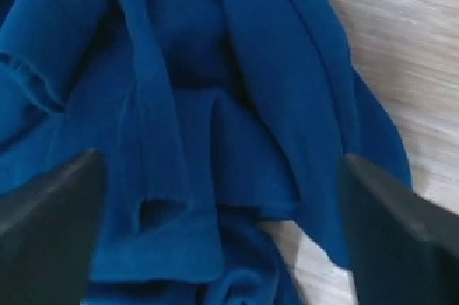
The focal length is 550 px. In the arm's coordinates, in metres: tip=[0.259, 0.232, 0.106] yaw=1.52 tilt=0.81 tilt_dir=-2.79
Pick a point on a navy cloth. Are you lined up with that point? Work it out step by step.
Navy cloth: at (118, 11)
Going straight down, the gripper lands at: (278, 132)
Error right in the picture ≈ -0.045 m
Error up in the picture ≈ 0.043 m
Picture right, in the arm's axes = (cos(yaw), sin(yaw)) = (cos(1.52), sin(1.52)) = (0.051, 0.999)
Picture up, in the arm's axes = (-sin(yaw), cos(yaw)) = (-0.999, 0.051)
Move = error right * picture right + error up * picture up = -0.045 * (0.051, 0.999) + 0.043 * (-0.999, 0.051) = (-0.045, -0.043) m
Goal = tip + move = (0.259, 0.232) + (-0.045, -0.043) = (0.214, 0.189) m
Distance to move = sqrt((-0.045)^2 + (-0.043)^2) = 0.062 m
Lined up (within 0.02 m)? 0.062 >= 0.02, so no
